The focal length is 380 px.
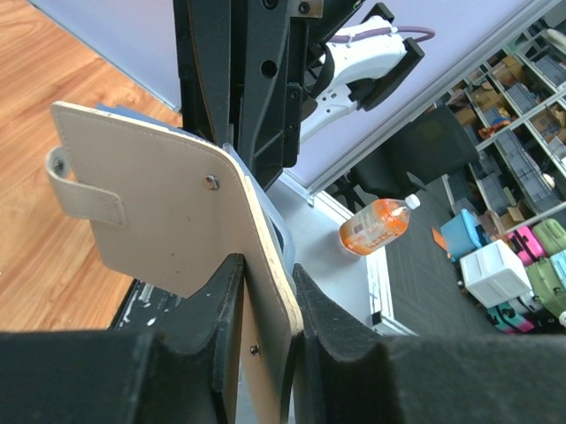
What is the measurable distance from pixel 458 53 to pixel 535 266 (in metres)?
3.92

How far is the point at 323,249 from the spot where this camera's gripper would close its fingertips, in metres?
0.75

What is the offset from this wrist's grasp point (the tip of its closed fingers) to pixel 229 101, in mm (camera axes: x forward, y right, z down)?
(33, -20, -73)

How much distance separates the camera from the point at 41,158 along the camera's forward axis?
0.53 metres

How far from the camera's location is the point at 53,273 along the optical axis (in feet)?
1.50

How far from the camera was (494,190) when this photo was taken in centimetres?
488.0

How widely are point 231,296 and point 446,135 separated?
2.80m

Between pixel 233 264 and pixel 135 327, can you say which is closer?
pixel 233 264

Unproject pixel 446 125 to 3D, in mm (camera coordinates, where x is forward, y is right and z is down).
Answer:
(2656, 1119, -592)

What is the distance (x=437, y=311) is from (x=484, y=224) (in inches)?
73.15

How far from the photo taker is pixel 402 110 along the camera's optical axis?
2.717 ft

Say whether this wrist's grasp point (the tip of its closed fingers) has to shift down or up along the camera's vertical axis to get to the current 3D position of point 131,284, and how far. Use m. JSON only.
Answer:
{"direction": "down", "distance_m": 0.081}

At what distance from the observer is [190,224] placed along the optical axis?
165 millimetres

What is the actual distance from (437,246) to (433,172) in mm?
1731

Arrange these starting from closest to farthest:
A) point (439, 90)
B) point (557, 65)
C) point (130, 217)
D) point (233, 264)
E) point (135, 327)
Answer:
1. point (233, 264)
2. point (130, 217)
3. point (135, 327)
4. point (439, 90)
5. point (557, 65)

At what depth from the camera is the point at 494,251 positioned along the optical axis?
3716 mm

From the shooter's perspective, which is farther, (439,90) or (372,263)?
(372,263)

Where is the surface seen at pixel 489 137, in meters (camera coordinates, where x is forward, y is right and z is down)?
(5.349, 2.853, -1.033)

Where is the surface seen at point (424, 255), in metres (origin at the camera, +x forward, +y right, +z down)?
(3.626, 1.332, 0.413)

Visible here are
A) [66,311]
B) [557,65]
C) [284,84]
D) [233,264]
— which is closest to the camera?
[233,264]

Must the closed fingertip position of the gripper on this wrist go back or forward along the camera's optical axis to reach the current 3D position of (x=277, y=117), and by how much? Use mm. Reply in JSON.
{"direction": "forward", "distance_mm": 62}

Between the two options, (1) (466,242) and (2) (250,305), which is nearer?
(2) (250,305)

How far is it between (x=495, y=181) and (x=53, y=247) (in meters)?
5.42

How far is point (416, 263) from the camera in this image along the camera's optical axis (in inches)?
134.49

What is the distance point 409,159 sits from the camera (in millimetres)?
2607

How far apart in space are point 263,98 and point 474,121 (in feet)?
21.46

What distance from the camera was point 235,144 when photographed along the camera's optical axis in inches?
7.21
